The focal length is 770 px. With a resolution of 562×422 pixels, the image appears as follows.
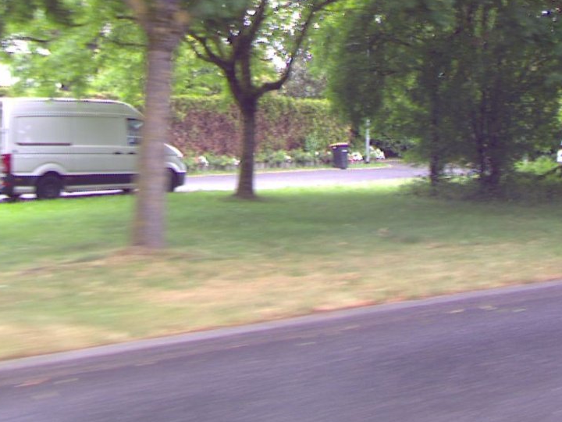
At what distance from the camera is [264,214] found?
1197 cm

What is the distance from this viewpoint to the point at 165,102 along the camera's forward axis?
27.0 ft

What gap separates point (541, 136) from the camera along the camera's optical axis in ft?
68.1

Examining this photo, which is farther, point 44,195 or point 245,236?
point 44,195

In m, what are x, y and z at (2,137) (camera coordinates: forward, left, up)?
(17.21, 6.49, 1.62)

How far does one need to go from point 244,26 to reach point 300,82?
22131 millimetres

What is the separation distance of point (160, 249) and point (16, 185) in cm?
1088

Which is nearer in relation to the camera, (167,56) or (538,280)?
(538,280)

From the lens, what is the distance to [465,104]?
17.1 metres

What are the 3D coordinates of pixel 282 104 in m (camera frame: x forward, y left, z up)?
(33.81, -0.03, 4.50)

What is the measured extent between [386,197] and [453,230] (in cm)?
547

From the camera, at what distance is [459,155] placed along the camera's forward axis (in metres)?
17.2

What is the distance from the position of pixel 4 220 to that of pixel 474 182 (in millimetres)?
10672

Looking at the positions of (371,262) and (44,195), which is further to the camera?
(44,195)

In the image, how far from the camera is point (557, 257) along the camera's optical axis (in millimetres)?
8241

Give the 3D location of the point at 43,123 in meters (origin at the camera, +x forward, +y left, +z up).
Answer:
(17.93, 5.74, 2.00)

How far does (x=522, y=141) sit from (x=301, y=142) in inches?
713

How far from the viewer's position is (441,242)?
941 centimetres

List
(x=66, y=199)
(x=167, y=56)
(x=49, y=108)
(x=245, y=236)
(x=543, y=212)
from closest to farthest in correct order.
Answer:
(x=167, y=56) < (x=245, y=236) < (x=543, y=212) < (x=66, y=199) < (x=49, y=108)

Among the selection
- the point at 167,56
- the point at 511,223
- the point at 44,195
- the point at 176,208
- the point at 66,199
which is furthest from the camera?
the point at 44,195

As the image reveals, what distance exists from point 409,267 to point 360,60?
36.4ft

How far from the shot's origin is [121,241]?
26.8 ft

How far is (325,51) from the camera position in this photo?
68.7 feet
